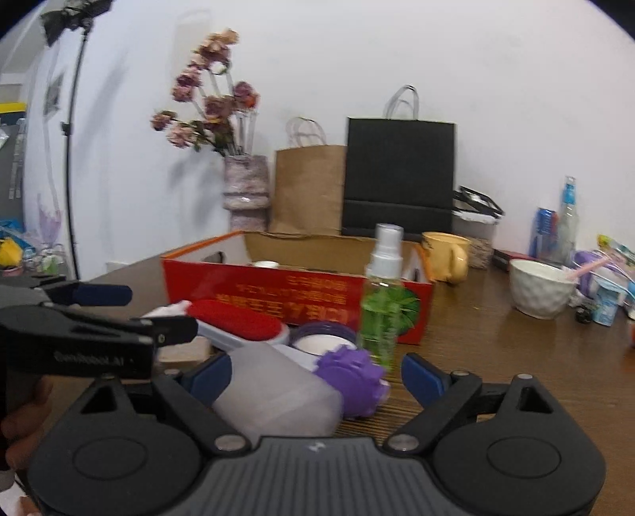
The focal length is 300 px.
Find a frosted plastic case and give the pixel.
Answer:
(274, 390)

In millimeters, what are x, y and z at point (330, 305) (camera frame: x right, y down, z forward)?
(12, 20, 316)

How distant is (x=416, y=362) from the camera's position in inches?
4.62

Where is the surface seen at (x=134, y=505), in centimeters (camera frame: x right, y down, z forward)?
(-3.1, 3.7, 3.1)

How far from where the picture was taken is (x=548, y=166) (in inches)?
21.80

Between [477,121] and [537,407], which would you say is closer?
[537,407]

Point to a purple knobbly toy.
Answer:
[353, 376]

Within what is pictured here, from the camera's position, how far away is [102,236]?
1157mm

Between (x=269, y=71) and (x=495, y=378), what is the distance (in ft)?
3.02

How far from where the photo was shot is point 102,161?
1.02m

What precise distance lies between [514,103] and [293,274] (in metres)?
0.74

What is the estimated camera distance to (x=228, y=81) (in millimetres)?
746

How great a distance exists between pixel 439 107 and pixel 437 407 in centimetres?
77.9

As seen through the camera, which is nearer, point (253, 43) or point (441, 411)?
point (441, 411)

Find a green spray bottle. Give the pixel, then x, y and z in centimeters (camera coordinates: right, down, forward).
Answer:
(380, 313), at (5.0, 2.2, 23.6)

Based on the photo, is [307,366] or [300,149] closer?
[307,366]

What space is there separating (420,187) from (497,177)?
9.66 inches

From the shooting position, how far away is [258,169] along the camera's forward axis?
72.3 cm

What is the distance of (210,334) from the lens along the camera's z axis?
0.27 metres

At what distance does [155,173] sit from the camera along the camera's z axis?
3.086 feet
